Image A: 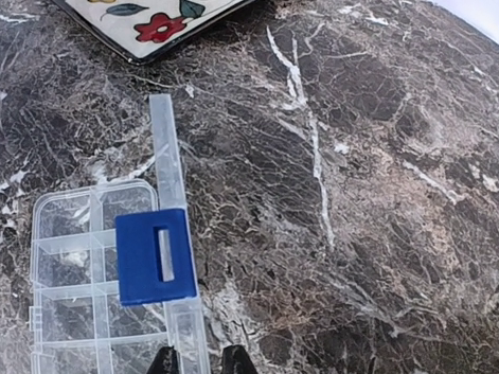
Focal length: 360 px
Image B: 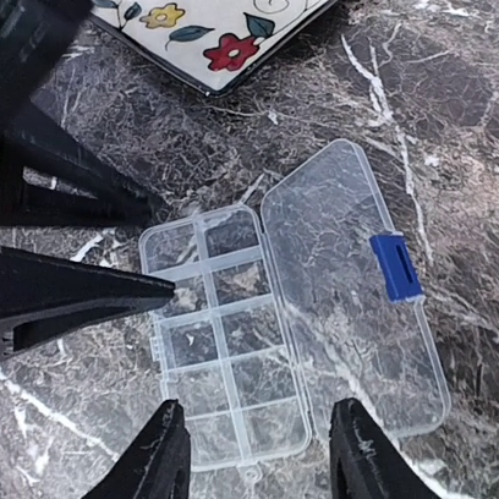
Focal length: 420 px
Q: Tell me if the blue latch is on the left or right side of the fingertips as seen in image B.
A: Right
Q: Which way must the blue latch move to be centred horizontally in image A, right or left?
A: Right
